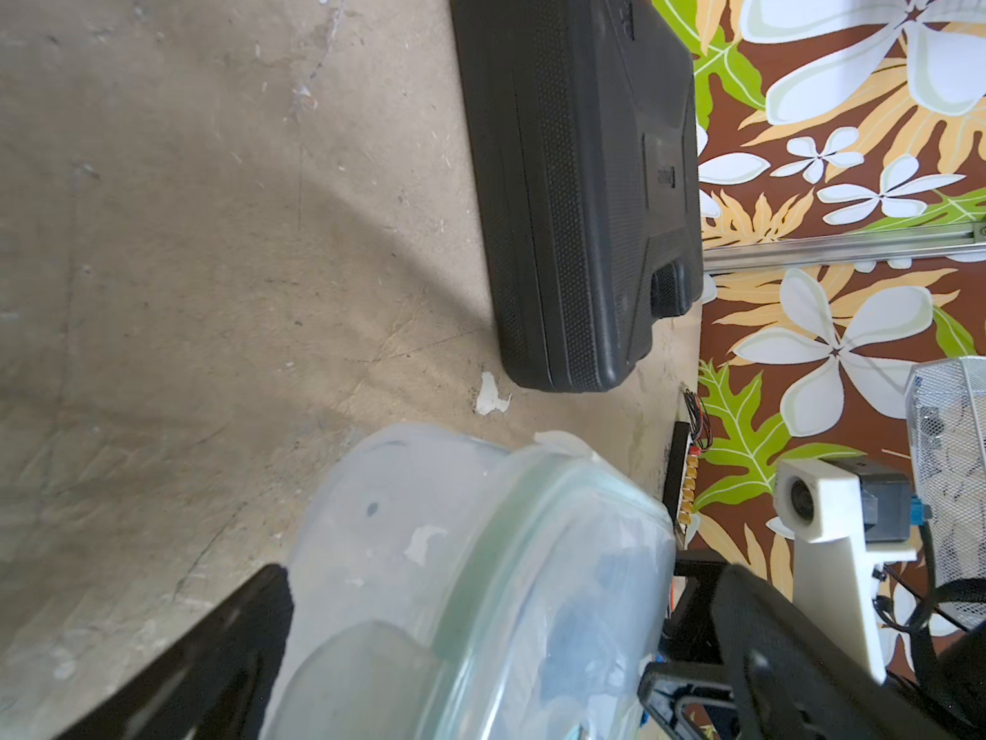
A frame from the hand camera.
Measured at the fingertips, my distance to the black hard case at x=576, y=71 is 17.5 cm.
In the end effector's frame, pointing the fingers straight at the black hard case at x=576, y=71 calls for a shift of 2.6 cm to the right and 10.2 cm up.
